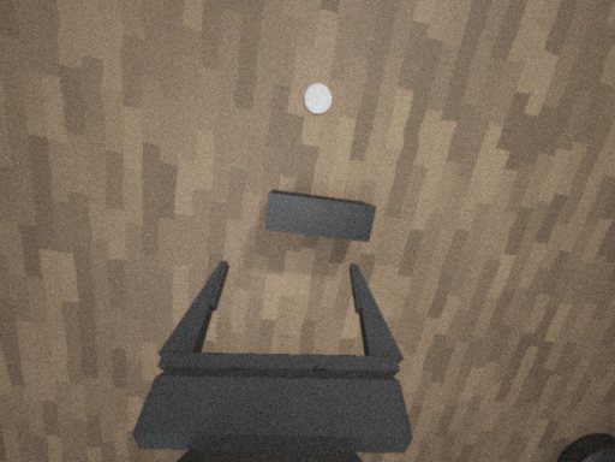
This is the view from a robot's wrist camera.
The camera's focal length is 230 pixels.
Input: Let me know the depth of the coin located at (317, 99).
a. 7.2 cm
b. 18.9 cm
c. 11.6 cm
Output: b
Input: How much more distant from the viewpoint is the surface at (342, 302) than the block located at (318, 215)?
a. 4.4 cm
b. 6.2 cm
c. 3.2 cm
Output: b
Input: Could you estimate how far the surface at (65, 266) is from the camera?
a. 30.0 cm
b. 21.2 cm
Output: b
Input: In the actual world, the surface at (342, 302) is how far from the coin located at (317, 99)?
a. 59.3 cm
b. 33.7 cm
c. 19.2 cm
d. 10.9 cm
Output: c
Input: distance camera the surface at (598, 262)
a. 76.5 cm
b. 24.3 cm
c. 13.7 cm
d. 43.1 cm
Output: b
Input: How far is the surface at (566, 307) from me, looking through this camera?
a. 15.8 cm
b. 40.8 cm
c. 65.7 cm
d. 25.4 cm
Output: d
